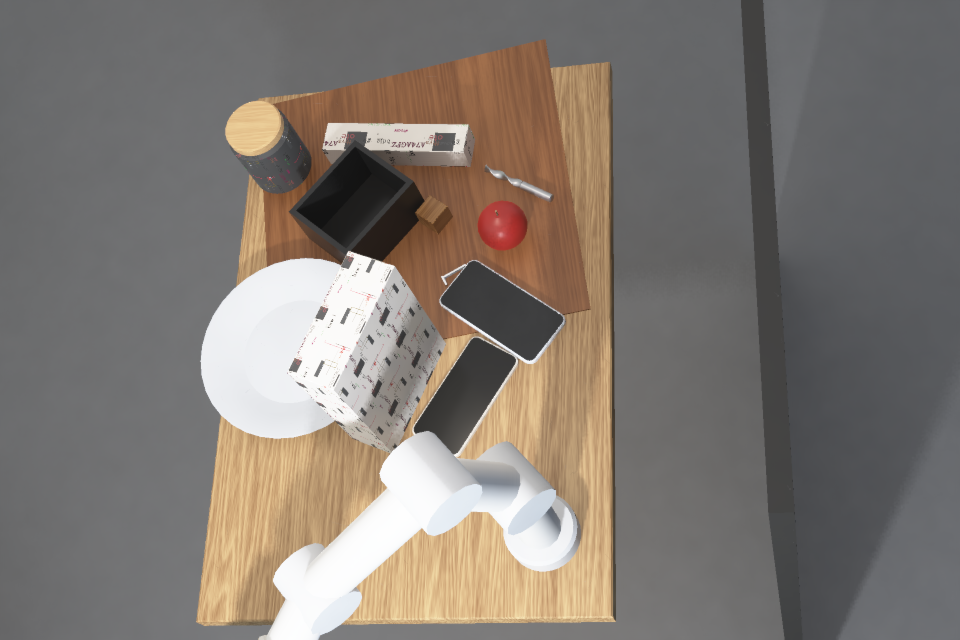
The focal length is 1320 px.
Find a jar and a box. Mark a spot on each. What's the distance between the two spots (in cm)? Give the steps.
Jar: pixel (268, 147), depth ~ 171.8 cm
Box: pixel (404, 142), depth ~ 175.5 cm
Difference across the image ~ 17.5 cm
Depth difference = 175.5 - 171.8 = 3.7 cm
Straight-line distance = sqrt(difference across the image**2 + depth difference**2) = sqrt(17.5**2 + 3.7**2) = 17.9 cm
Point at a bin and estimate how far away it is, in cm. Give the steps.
Pixel: (357, 204)
Opposite edges: (323, 249), (395, 169)
Size in pixels = sqrt((395 - 323)**2 + (249 - 169)**2) = 108 px
Actual size ~ 13.9 cm
Distance = focal length * actual size / size in pixels = 1320 * 13.9 / 108 = 169.9 cm
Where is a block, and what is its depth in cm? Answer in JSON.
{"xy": [434, 214], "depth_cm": 171.0}
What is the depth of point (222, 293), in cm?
255.7
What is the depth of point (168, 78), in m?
2.803
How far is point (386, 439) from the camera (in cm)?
158.7
